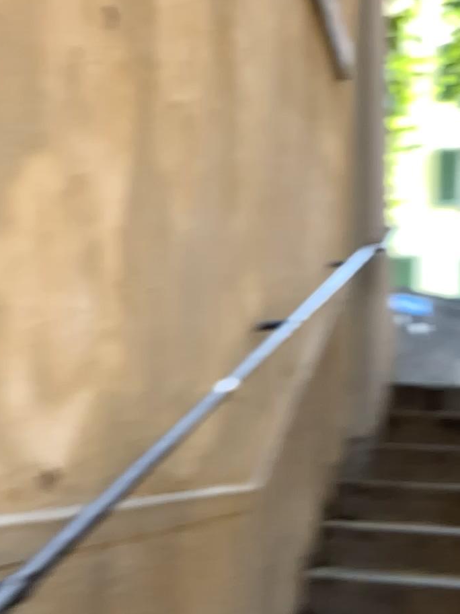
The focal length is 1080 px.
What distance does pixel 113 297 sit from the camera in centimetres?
187

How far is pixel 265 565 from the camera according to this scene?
10.4 feet

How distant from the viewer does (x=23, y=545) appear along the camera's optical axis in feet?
4.67

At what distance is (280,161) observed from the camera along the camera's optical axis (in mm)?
3561

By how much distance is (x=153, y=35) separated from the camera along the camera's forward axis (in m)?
2.10

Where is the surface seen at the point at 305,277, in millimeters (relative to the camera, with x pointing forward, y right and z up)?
(4075, 284, 109)

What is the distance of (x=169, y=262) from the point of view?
2220mm

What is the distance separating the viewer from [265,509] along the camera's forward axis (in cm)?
316

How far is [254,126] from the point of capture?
310 centimetres

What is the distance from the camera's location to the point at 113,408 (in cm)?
186
